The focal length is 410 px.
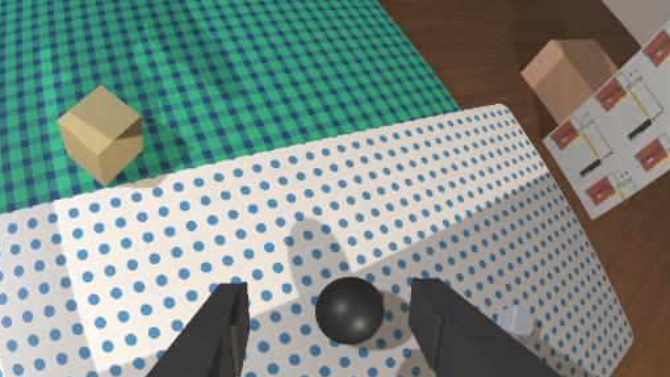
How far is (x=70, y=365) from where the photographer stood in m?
0.175

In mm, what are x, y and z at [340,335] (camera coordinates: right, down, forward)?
(4, 79, 214)

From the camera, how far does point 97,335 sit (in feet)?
0.621

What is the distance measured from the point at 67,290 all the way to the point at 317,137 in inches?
8.00

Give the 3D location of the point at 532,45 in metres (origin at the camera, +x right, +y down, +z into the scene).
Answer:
(1.077, -0.756, 1.971)

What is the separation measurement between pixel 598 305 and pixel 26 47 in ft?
1.826

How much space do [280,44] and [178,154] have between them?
14.7 cm

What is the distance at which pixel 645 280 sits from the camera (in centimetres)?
140.8

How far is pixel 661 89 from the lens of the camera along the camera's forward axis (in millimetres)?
1059

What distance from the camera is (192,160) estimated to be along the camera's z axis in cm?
26.2

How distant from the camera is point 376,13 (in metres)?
0.425

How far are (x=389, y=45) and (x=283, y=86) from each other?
0.141 m

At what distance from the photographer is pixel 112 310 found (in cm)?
19.9

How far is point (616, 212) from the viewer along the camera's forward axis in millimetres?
1535

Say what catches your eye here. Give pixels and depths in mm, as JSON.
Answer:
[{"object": "cube", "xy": [101, 134], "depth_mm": 207}, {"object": "ball", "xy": [350, 310], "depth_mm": 212}]
